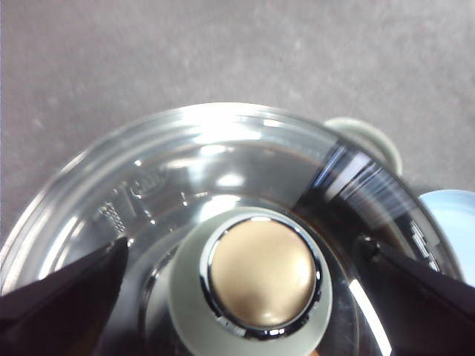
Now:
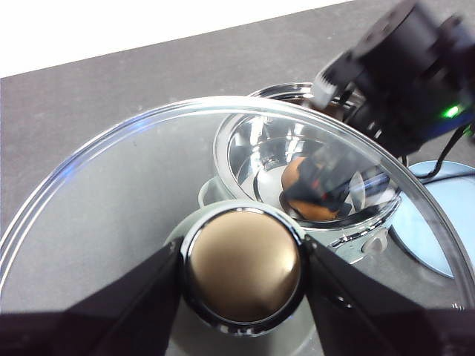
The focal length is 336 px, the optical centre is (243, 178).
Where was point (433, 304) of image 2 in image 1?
out of view
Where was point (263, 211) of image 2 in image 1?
moved
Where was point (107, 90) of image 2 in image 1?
out of view
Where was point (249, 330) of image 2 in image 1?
moved
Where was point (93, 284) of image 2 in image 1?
out of view
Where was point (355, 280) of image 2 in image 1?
on the gripper
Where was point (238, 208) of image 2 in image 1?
moved
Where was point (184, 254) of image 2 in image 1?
on the gripper
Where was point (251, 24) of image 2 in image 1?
out of view
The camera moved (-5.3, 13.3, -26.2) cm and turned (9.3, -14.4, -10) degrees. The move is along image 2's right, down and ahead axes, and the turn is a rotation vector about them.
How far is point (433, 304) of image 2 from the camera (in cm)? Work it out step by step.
Same point in image 1: out of view, so can't triangulate
Estimated depth ≈ 43.9 cm
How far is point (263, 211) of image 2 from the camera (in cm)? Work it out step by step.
Same point in image 1: it moved, so can't triangulate
Estimated depth ≈ 11.5 cm
